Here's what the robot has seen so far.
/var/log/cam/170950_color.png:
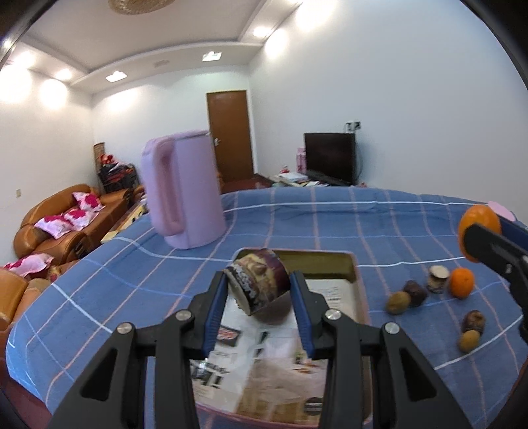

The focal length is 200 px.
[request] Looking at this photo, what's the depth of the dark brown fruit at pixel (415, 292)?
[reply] The camera's distance to the dark brown fruit at pixel (415, 292) comes out to 0.17 m.
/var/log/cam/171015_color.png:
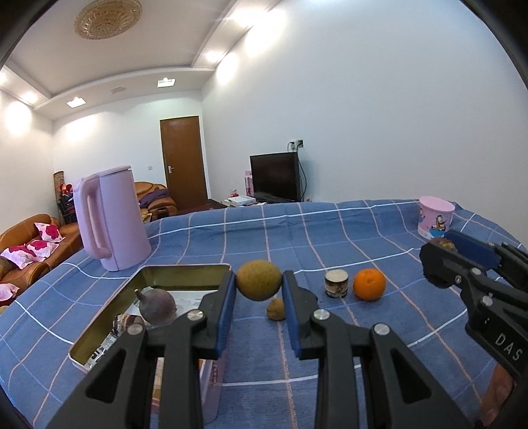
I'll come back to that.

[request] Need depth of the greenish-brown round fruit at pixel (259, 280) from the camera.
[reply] The camera depth at the greenish-brown round fruit at pixel (259, 280) is 0.11 m.
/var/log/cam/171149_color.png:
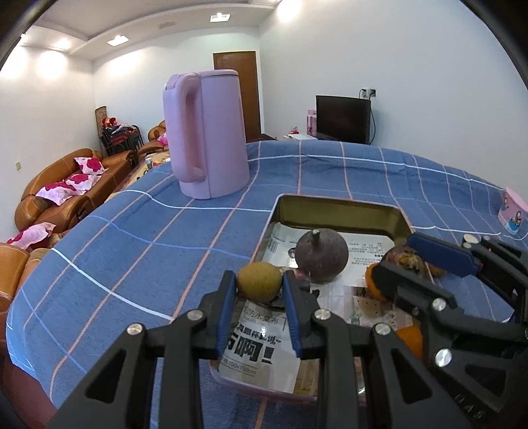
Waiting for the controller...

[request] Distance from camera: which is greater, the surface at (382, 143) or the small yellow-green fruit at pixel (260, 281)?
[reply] Measured from the camera, the farther of the surface at (382, 143) and the small yellow-green fruit at pixel (260, 281) is the surface at (382, 143).
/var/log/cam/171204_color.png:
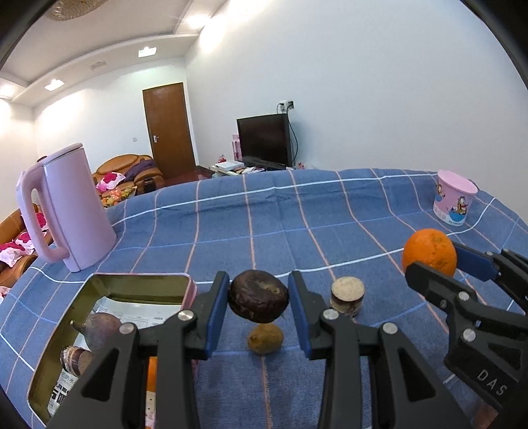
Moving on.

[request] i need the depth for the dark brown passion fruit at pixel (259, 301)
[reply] The range from the camera to the dark brown passion fruit at pixel (259, 301) is 0.10 m.
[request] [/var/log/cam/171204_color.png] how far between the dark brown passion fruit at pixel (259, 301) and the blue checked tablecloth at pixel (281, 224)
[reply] The dark brown passion fruit at pixel (259, 301) and the blue checked tablecloth at pixel (281, 224) sit about 0.22 m from each other.
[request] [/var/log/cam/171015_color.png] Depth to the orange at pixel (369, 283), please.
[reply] The camera sees the orange at pixel (369, 283) at a depth of 0.22 m.
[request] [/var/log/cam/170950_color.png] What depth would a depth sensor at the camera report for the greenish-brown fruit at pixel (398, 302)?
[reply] In camera coordinates, the greenish-brown fruit at pixel (398, 302) has a depth of 0.17 m.
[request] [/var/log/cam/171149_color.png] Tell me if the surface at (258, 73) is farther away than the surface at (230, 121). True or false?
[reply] True
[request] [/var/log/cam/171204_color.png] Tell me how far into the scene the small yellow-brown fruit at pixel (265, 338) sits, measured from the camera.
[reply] The depth of the small yellow-brown fruit at pixel (265, 338) is 0.14 m.
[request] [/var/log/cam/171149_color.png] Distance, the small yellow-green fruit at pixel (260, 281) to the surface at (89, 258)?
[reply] The vector from the small yellow-green fruit at pixel (260, 281) to the surface at (89, 258) has a length of 0.24 m.
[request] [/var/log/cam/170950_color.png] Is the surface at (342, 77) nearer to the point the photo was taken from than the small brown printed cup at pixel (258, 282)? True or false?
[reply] False
